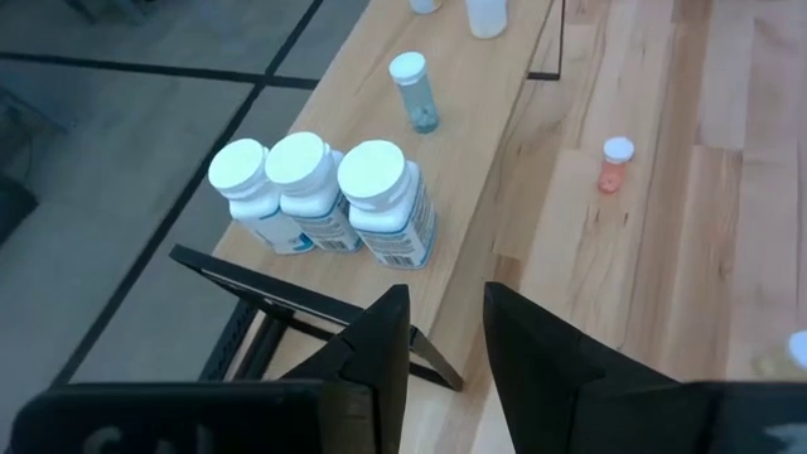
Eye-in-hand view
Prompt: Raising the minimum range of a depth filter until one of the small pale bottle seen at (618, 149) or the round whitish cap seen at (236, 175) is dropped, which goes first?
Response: the round whitish cap

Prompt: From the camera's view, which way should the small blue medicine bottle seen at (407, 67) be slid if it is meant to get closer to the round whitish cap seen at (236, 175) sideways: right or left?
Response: left

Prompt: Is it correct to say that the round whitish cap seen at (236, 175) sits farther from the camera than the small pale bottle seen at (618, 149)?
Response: no

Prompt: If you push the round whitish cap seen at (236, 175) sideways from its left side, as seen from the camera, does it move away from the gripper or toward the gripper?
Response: toward the gripper

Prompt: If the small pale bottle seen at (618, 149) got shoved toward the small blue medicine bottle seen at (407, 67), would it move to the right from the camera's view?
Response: no

